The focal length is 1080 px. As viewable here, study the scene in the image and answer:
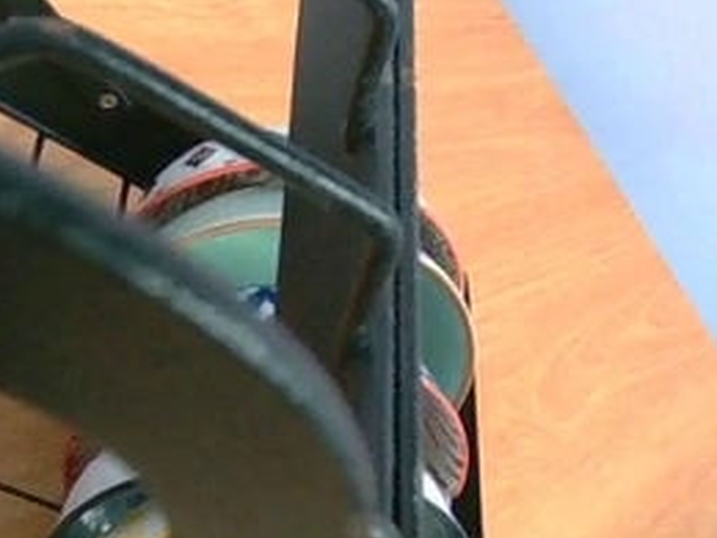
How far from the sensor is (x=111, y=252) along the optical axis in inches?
1.16

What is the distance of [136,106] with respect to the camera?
0.366m

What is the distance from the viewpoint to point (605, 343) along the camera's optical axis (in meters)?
0.616

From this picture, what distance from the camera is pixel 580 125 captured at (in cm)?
73.5

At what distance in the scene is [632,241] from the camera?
27.67 inches

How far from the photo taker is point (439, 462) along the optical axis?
0.996ft

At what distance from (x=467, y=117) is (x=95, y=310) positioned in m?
0.621

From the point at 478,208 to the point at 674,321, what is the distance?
16.8cm

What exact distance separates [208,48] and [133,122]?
148mm

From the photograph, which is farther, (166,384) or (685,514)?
(685,514)

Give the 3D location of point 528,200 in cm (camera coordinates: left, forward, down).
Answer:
(-9.5, 64.0, -3.8)

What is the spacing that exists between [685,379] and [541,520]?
0.646 ft

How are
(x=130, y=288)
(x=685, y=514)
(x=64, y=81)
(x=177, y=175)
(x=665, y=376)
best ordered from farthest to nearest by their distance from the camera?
1. (x=665, y=376)
2. (x=685, y=514)
3. (x=64, y=81)
4. (x=177, y=175)
5. (x=130, y=288)

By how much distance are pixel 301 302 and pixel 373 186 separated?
1.1 cm

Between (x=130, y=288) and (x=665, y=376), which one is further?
(x=665, y=376)

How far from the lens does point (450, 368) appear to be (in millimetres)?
339

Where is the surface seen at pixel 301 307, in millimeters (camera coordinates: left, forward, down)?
(5, 91, 3)

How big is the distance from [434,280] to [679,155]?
0.483m

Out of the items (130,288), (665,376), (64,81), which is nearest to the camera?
(130,288)

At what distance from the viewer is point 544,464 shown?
522 mm

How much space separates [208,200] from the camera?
320 millimetres

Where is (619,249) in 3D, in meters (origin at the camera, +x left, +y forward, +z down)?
(-0.157, 0.685, -0.010)
